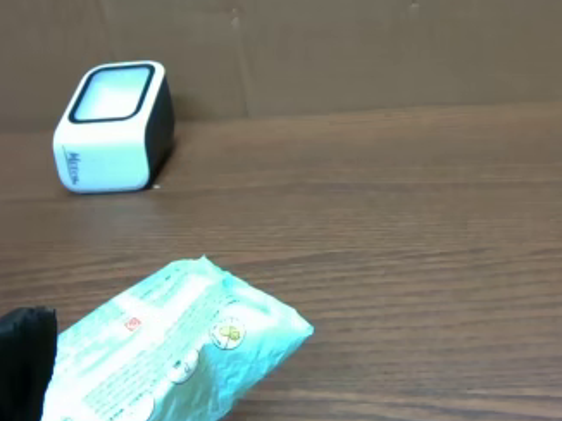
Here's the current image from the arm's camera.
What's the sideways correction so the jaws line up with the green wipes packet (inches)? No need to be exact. Should be 2 inches left.
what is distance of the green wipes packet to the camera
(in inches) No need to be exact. The camera is 8 inches from the green wipes packet.
